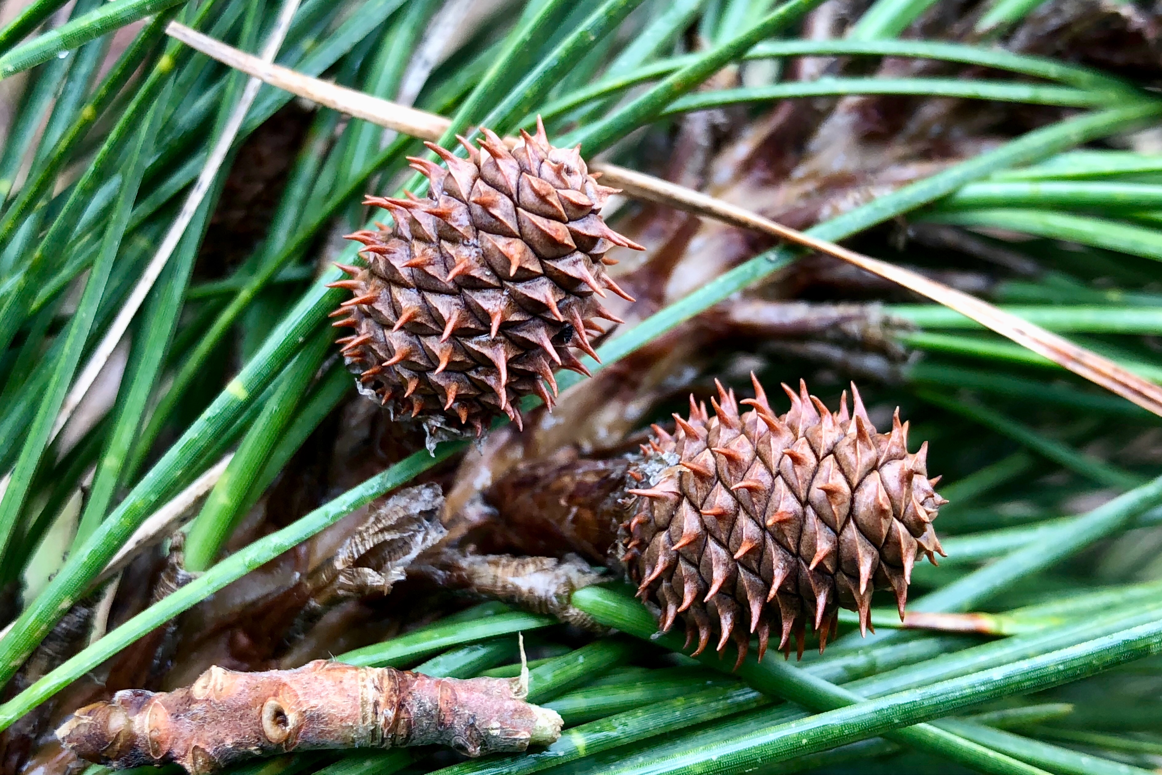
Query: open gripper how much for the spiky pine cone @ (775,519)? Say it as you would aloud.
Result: two centimetres
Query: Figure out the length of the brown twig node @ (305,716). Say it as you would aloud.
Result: three centimetres
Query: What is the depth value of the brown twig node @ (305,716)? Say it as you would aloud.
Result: six centimetres
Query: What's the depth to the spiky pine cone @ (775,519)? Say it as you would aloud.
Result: six centimetres
